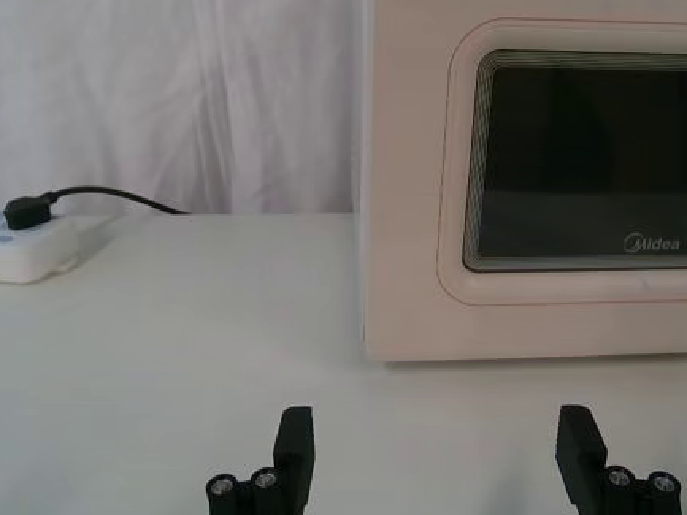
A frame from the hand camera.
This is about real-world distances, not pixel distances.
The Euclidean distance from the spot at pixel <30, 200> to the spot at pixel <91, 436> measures 0.273 meters.
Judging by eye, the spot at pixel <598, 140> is 0.323 meters from the camera.
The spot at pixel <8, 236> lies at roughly 0.517 meters from the camera.
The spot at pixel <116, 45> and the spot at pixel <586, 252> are 0.505 meters apart.
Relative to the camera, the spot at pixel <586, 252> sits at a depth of 0.356 meters.
